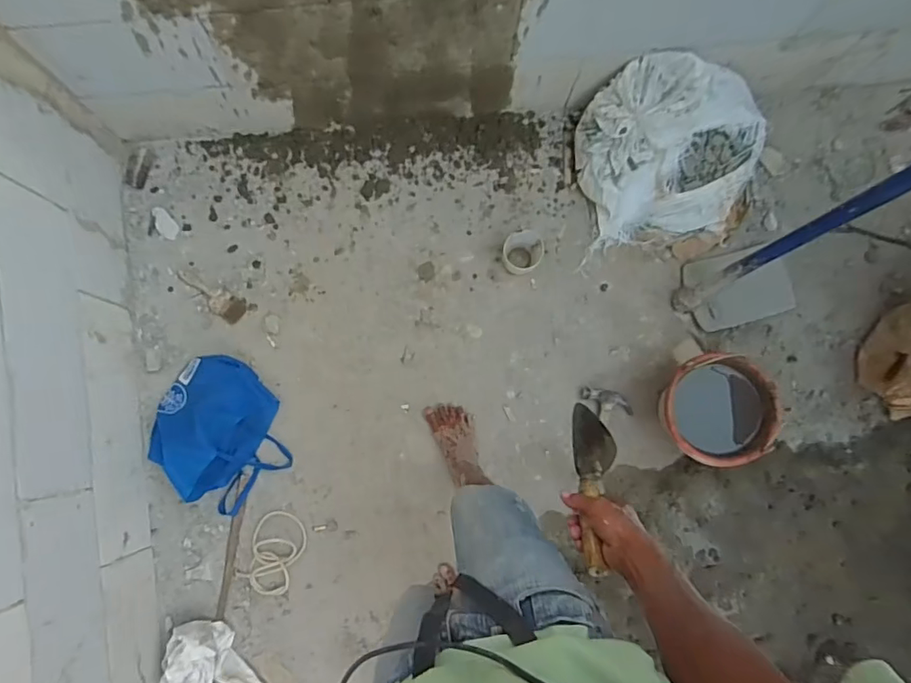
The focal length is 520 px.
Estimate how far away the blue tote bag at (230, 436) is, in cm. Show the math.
Edge pixels: (193, 359), (289, 468)
True span parallel to the image plane: about 35.5 cm
Span in pixels = sqrt((289 - 193)^2 + (468 - 359)^2) = 145 px
Distance from the camera = focal length * true span / span in pixels = 520 * 35.5 / 145 = 127.3 cm
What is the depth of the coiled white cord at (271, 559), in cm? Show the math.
Edge pixels: (291, 513), (257, 593)
True span parallel to the image plane: about 22.2 cm
Span in pixels = sqrt((291 - 257)^2 + (593 - 513)^2) = 87 px
Distance from the camera = focal length * true span / span in pixels = 520 * 22.2 / 87 = 132.7 cm
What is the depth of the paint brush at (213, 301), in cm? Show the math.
Edge pixels: (177, 274), (248, 310)
True span parallel to the image plane: about 20.6 cm
Span in pixels = sqrt((248 - 177)^2 + (310 - 274)^2) = 80 px
Distance from the camera = focal length * true span / span in pixels = 520 * 20.6 / 80 = 133.9 cm
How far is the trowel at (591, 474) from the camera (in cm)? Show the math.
Edge pixels: (580, 401), (597, 577)
True span parallel to the image plane: about 25.1 cm
Span in pixels = sqrt((597 - 580)^2 + (577 - 401)^2) = 177 px
Distance from the camera = focal length * true span / span in pixels = 520 * 25.1 / 177 = 73.7 cm
